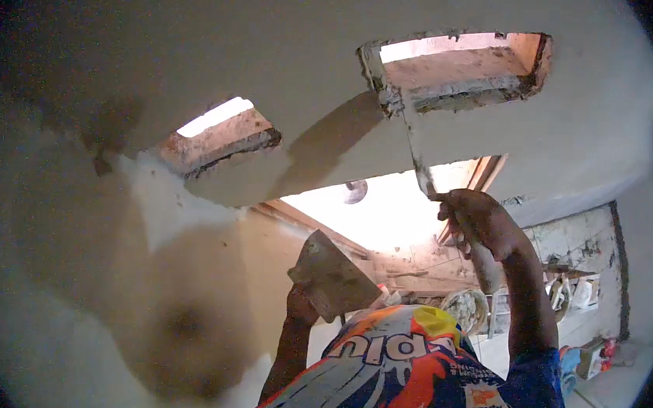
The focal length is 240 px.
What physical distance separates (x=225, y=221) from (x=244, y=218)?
93mm

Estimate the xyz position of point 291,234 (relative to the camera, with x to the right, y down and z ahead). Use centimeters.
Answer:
(-14.7, 12.9, 100.8)

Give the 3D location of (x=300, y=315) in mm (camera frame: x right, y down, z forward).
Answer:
(-54, 241, 475)

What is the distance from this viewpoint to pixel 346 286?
0.483m

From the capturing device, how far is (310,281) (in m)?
0.497

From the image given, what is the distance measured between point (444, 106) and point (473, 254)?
0.856ft

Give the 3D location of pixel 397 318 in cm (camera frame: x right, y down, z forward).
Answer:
(13.2, 20.9, 38.9)

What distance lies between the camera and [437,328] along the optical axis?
35.5cm

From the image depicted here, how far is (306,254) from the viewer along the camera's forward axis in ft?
1.811

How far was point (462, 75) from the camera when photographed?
339 millimetres

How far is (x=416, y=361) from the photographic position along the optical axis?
0.242 metres

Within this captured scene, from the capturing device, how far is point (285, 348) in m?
0.440

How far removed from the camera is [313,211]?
243.4 cm

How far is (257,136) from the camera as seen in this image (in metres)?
0.462
